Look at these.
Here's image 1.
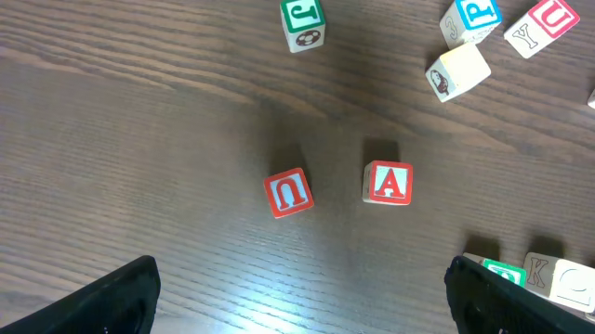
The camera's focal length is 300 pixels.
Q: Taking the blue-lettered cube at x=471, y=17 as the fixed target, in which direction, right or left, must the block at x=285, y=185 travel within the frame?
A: Right.
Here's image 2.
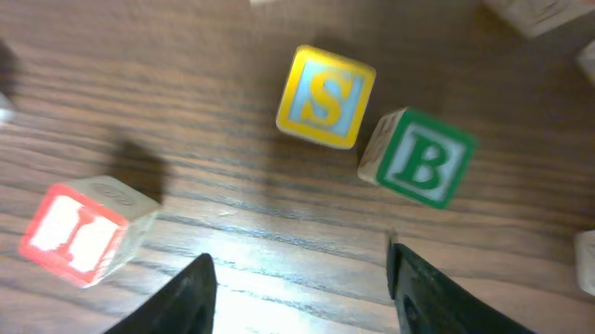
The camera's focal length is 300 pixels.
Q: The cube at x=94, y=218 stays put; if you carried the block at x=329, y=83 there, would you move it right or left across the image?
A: Left.
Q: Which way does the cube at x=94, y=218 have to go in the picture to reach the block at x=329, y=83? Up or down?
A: Up.
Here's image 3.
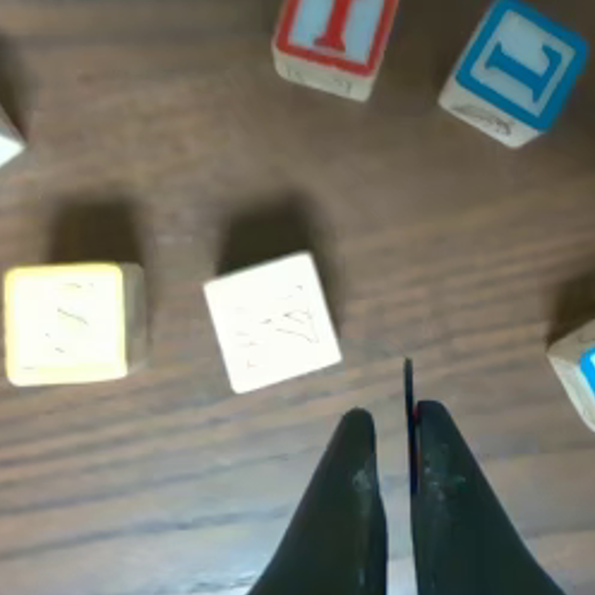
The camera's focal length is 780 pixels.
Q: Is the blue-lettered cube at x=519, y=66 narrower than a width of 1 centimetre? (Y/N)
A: N.
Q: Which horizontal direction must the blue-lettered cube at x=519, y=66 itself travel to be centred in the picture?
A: Left.
